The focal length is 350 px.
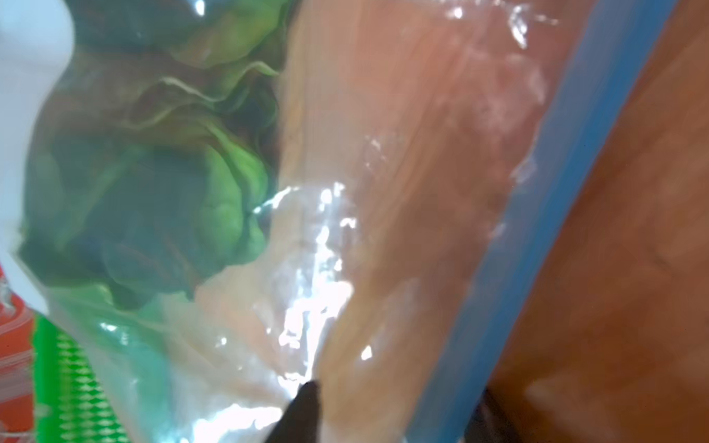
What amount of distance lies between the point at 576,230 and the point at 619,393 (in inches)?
1.24

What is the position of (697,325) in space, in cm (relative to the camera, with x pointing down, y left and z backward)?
(1.7, -6.0, -5.6)

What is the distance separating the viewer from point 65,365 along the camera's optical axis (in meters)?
0.358

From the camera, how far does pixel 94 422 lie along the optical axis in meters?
0.355

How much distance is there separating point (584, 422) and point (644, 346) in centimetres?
2.1

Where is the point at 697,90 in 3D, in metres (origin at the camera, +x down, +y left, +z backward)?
(-0.021, -0.059, -0.052)

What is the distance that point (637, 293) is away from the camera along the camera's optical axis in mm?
63

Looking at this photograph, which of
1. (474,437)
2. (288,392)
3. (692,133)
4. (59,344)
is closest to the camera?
(692,133)

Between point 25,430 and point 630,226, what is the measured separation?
1.051m

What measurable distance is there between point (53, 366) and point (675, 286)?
448 mm

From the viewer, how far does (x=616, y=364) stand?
2.63 inches

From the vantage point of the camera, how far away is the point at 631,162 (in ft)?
0.201

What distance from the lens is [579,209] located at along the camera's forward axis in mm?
70

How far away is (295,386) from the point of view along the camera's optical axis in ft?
0.575

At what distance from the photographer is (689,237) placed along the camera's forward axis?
55 mm

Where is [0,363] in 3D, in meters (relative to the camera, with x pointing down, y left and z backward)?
(0.248, 0.663, -0.765)

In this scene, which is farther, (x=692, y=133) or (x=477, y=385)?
(x=477, y=385)

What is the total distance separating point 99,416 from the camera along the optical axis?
14.17 inches

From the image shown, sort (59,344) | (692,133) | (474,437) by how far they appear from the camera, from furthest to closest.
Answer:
(59,344) → (474,437) → (692,133)

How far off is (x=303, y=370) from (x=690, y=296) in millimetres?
146

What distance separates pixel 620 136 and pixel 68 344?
1.497 ft

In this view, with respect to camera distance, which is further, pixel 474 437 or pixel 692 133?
pixel 474 437
